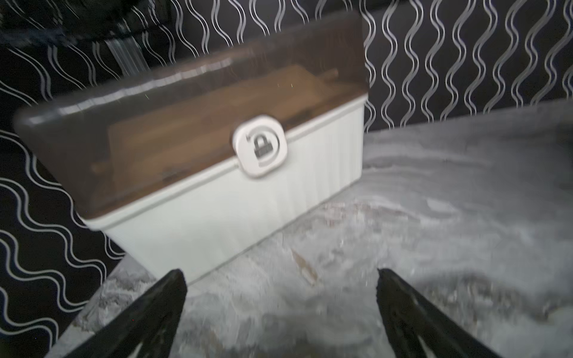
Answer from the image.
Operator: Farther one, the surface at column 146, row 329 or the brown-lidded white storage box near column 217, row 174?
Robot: the brown-lidded white storage box near column 217, row 174
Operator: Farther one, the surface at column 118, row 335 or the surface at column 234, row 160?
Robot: the surface at column 234, row 160
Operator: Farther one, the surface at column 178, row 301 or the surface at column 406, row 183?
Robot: the surface at column 406, row 183
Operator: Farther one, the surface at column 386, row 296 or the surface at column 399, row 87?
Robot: the surface at column 399, row 87
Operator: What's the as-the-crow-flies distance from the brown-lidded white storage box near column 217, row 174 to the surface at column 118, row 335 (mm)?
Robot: 138 millimetres
